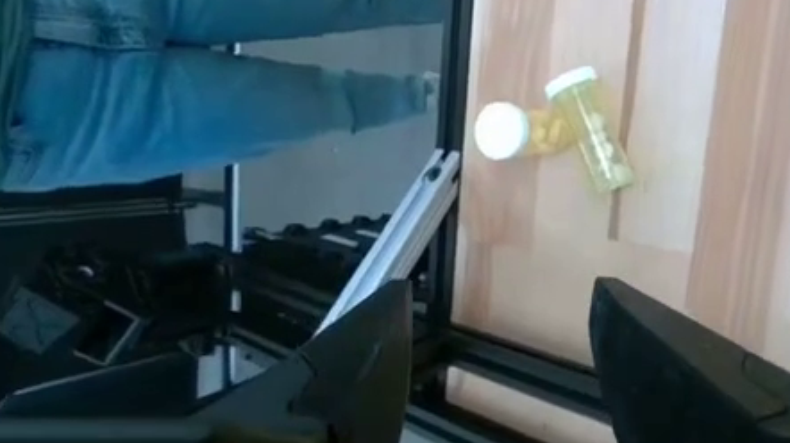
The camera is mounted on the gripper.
How far in front of the tool tip does the yellow bottle at (574,88) sit along the gripper's pointing direction, ignoring sideways offset? Roughly is fine. 8 in.
How far in front of the tool tip does the white cap at (503,120) sit along the gripper's pointing direction, ignoring sideways offset? Roughly is fine. 7 in.
hand lined up w/ the yellow bottle at (574,88) to within 1 in? Return a boolean. False
Do I correct left or right to get aligned with the white cap at (503,120)? Right.
